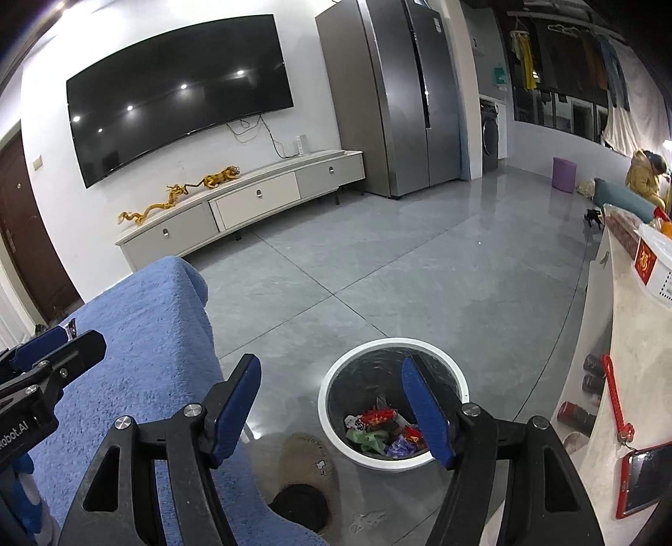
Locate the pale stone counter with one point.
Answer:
[618,378]

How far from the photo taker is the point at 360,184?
201.7 centimetres

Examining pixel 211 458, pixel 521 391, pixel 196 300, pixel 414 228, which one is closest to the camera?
pixel 211 458

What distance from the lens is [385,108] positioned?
4.536ft

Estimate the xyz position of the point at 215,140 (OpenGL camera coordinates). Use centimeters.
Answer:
(-79.9, 104.4, -141.3)

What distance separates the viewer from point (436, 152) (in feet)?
5.816

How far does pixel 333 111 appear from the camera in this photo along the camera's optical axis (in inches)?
69.82

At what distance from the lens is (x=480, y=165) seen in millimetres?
2085

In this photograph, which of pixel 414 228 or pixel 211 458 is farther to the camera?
pixel 414 228

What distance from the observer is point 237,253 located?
151.6 cm

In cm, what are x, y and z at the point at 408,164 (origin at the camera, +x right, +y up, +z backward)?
(56.1, 94.7, -168.4)

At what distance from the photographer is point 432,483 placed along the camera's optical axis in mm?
441

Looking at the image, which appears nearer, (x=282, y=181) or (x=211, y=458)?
(x=211, y=458)

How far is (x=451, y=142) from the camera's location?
5.947 ft

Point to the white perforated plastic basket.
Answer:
(662, 275)

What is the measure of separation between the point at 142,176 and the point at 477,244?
6.776 ft

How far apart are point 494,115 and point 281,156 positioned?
252.2cm

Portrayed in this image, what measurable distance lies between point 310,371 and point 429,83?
2.128 meters

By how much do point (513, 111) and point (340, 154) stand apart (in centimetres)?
269.4
